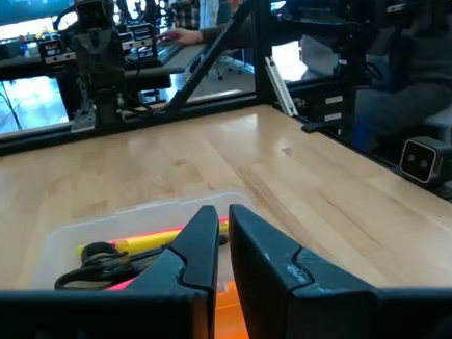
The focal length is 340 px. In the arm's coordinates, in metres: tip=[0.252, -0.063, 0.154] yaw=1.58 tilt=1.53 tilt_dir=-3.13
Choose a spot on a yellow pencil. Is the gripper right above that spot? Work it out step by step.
Yellow pencil: pixel (150, 240)
Going straight down, the gripper lands: below the image
Gap right in the image ≈ -0.069 m
Gap up in the image ≈ 0.195 m
Image right, in the arm's axes = (cos(yaw), sin(yaw)) = (cos(1.58), sin(1.58)) = (-0.009, 1.000)
Image up, in the arm's axes = (-sin(yaw), cos(yaw)) = (-1.000, -0.009)
Move = gap right × image right + gap up × image up = -0.069 × (-0.009, 1.000) + 0.195 × (-1.000, -0.009) = (-0.194, -0.071) m
New position = tip + move = (0.252, -0.063) + (-0.194, -0.071) = (0.058, -0.134) m
Length of the move = √((-0.194)² + (-0.071)²) = 0.207 m
Lined up (within 0.02 m)? 0.207 ≥ 0.02, so no
